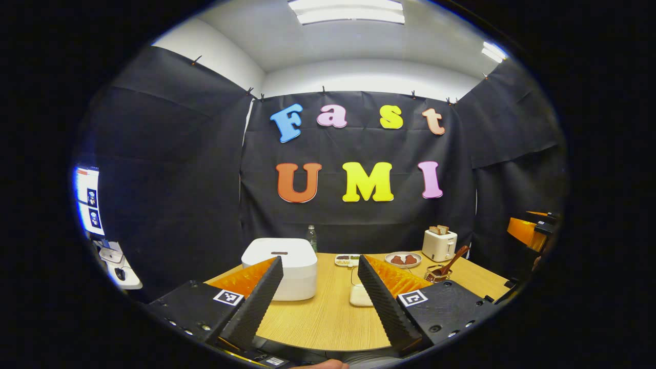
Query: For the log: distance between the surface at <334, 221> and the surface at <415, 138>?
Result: 83.5 cm.
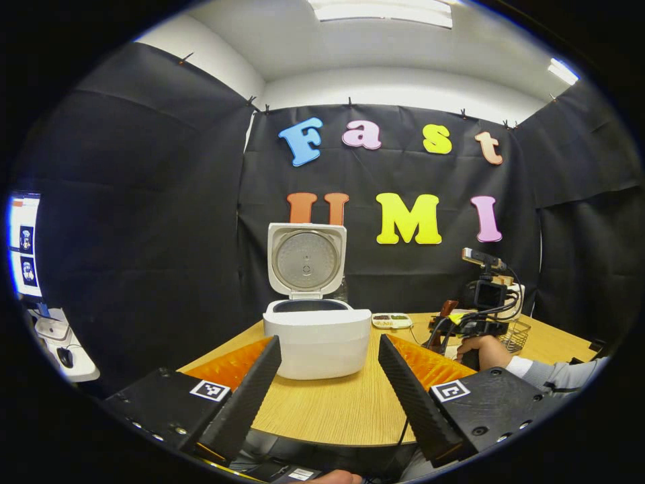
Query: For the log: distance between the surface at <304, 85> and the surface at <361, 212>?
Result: 120.2 cm.
